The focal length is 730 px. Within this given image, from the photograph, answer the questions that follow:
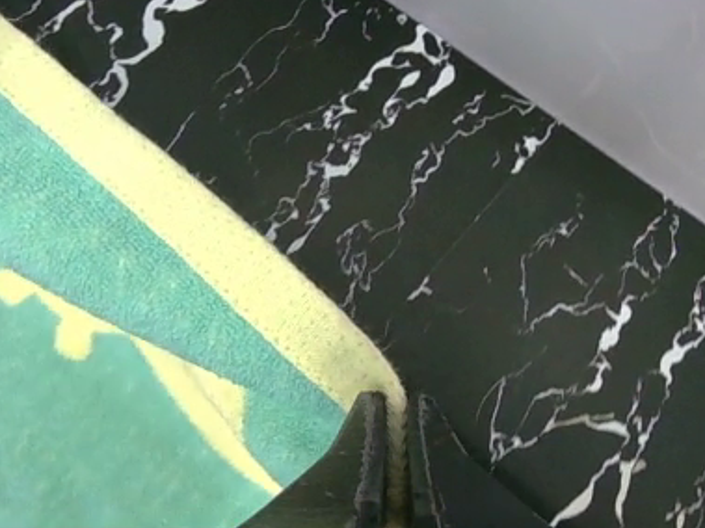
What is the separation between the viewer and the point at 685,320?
0.37 meters

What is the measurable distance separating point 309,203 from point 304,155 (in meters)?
0.03

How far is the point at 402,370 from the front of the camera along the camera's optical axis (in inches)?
14.25

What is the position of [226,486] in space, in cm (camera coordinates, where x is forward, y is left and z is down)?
(23.1, 4.0, 7.1)

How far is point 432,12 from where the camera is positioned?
16.80 inches

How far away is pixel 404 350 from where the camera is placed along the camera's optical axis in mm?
366

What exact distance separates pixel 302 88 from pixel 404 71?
6.0 centimetres

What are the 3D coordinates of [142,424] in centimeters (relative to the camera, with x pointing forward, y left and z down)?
(24.1, 6.9, 5.3)

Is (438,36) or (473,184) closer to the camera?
(473,184)

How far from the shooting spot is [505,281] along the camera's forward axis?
380mm

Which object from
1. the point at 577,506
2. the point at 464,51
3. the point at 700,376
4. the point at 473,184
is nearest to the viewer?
the point at 577,506

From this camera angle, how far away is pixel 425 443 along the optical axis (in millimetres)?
113

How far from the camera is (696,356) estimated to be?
1.197 feet

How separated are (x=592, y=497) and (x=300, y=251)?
0.19 meters

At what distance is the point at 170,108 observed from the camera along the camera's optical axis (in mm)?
416

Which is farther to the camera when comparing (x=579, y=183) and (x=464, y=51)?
(x=464, y=51)

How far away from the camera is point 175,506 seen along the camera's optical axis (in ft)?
0.76

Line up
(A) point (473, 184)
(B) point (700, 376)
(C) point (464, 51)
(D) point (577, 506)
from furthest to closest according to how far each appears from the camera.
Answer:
(C) point (464, 51)
(A) point (473, 184)
(B) point (700, 376)
(D) point (577, 506)

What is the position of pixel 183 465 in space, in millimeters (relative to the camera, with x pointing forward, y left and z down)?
(234, 54, 65)

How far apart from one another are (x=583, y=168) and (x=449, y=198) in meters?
0.08

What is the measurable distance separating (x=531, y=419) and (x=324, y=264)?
131 millimetres

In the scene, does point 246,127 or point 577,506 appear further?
point 246,127

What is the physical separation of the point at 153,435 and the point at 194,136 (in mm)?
212
